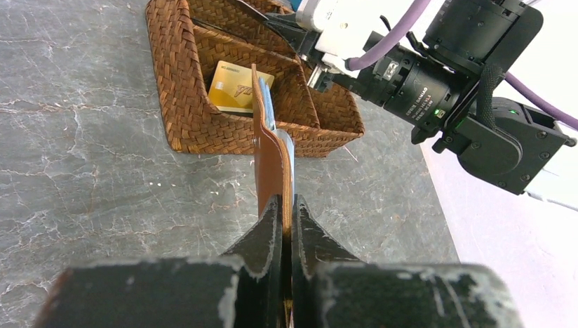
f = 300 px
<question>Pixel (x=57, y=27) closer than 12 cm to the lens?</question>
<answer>No</answer>
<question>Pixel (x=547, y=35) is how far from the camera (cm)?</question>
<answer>68.3 cm</answer>
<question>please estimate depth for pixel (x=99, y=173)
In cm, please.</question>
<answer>25.0 cm</answer>
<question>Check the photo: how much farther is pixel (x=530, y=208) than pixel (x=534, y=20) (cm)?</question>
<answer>45.2 cm</answer>
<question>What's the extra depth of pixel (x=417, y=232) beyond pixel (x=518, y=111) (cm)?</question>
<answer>35.9 cm</answer>
